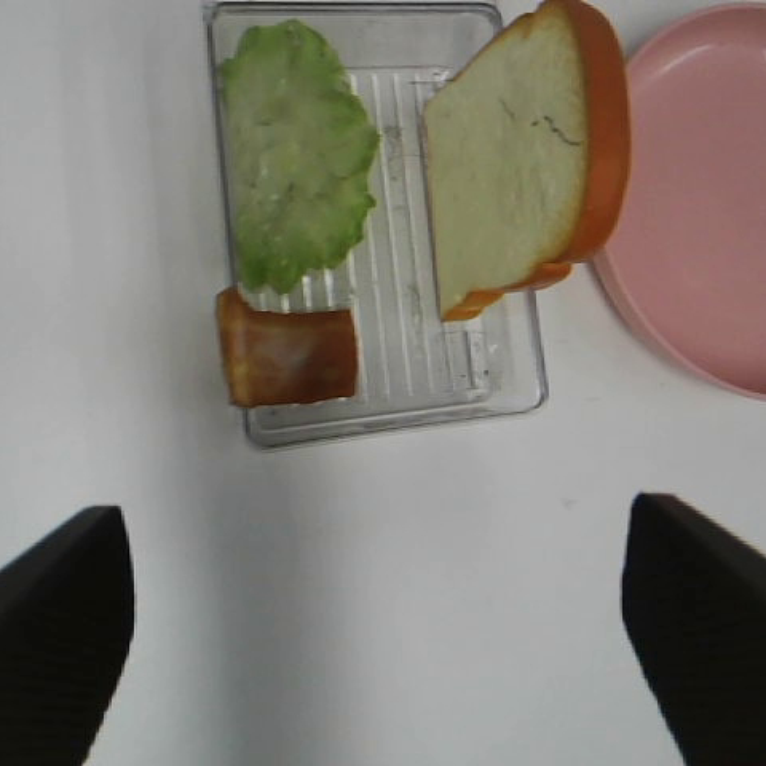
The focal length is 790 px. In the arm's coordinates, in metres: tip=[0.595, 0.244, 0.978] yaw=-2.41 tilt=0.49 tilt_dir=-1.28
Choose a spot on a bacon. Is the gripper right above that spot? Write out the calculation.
Bacon: pixel (283, 358)
Going straight down, the gripper lands at: (240, 455)
Error right in the picture ≈ 0.017 m
Error up in the picture ≈ 0.045 m
Picture right, in the arm's axes = (cos(yaw), sin(yaw)) = (cos(-2.41), sin(-2.41)) = (-0.744, -0.668)
Picture up, in the arm's axes = (-sin(yaw), cos(yaw)) = (0.668, -0.744)
Move = error right * picture right + error up * picture up = 0.017 * (-0.744, -0.668) + 0.045 * (0.668, -0.744) = (0.017, -0.045) m
Target = tip + move = (0.595, 0.244) + (0.017, -0.045) = (0.612, 0.199) m
Length of the move = sqrt(0.017^2 + (-0.045)^2) = 0.048 m
Lined up (within 0.02 m)? 0.048 >= 0.02, so no
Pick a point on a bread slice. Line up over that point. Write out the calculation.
Bread slice: pixel (527, 131)
Going straight down, the gripper lands at: (240, 455)
Error right in the picture ≈ 0.095 m
Error up in the picture ≈ 0.128 m
Picture right, in the arm's axes = (cos(yaw), sin(yaw)) = (cos(-2.41), sin(-2.41)) = (-0.744, -0.668)
Picture up, in the arm's axes = (-sin(yaw), cos(yaw)) = (0.668, -0.744)
Move = error right * picture right + error up * picture up = 0.095 * (-0.744, -0.668) + 0.128 * (0.668, -0.744) = (0.015, -0.159) m
Target = tip + move = (0.595, 0.244) + (0.015, -0.159) = (0.610, 0.085) m
Length of the move = sqrt(0.015^2 + (-0.159)^2) = 0.160 m
Lined up to begin with (within 0.02 m)? 0.160 >= 0.02, so no
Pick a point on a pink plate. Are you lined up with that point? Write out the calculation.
Pink plate: pixel (744, 262)
Going straight down, the gripper lands at: (240, 455)
Error right in the picture ≈ 0.263 m
Error up in the picture ≈ 0.105 m
Picture right, in the arm's axes = (cos(yaw), sin(yaw)) = (cos(-2.41), sin(-2.41)) = (-0.744, -0.668)
Picture up, in the arm's axes = (-sin(yaw), cos(yaw)) = (0.668, -0.744)
Move = error right * picture right + error up * picture up = 0.263 * (-0.744, -0.668) + 0.105 * (0.668, -0.744) = (-0.126, -0.254) m
Target = tip + move = (0.595, 0.244) + (-0.126, -0.254) = (0.469, -0.010) m
Length of the move = sqrt((-0.126)^2 + (-0.254)^2) = 0.284 m
Lined up (within 0.02 m)? 0.284 >= 0.02, so no
